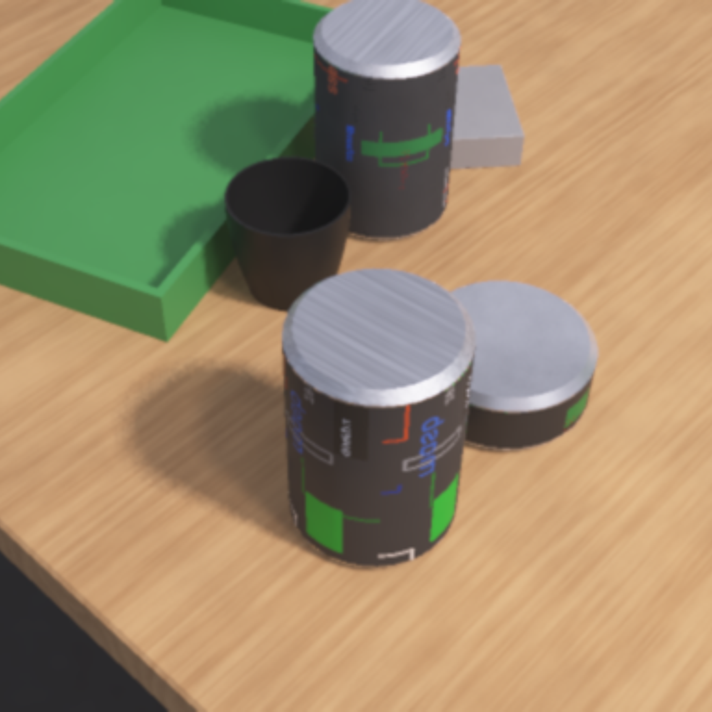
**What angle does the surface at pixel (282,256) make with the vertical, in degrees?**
about 5 deg

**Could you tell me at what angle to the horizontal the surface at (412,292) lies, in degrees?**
about 0 deg

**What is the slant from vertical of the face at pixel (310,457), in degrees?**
about 0 deg

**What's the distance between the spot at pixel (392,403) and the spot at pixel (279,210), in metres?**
about 0.23 m

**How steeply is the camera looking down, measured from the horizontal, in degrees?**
about 46 deg

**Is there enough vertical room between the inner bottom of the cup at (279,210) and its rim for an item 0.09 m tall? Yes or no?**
no

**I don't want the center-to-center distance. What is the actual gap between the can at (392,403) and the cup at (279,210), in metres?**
about 0.08 m

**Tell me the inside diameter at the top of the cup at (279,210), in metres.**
about 0.06 m

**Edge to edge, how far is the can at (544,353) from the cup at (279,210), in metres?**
about 0.06 m

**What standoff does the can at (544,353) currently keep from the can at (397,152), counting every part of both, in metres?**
about 0.07 m

